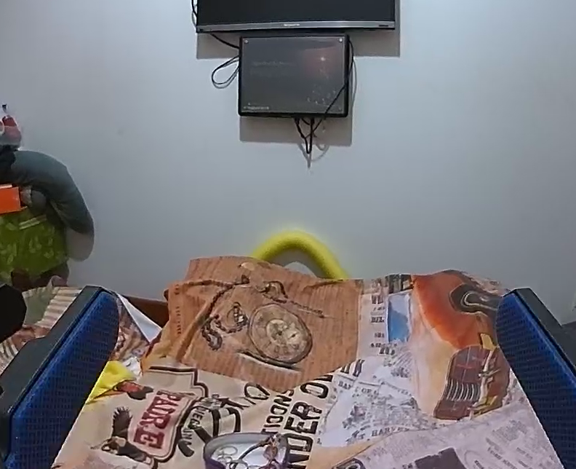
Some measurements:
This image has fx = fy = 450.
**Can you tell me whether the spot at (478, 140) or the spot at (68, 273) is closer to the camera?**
Closer: the spot at (478, 140)

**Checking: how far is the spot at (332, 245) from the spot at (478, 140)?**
I get 0.67 meters.

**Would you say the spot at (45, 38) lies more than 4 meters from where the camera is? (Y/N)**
N.

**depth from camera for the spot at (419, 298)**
Estimated at 0.96 meters.

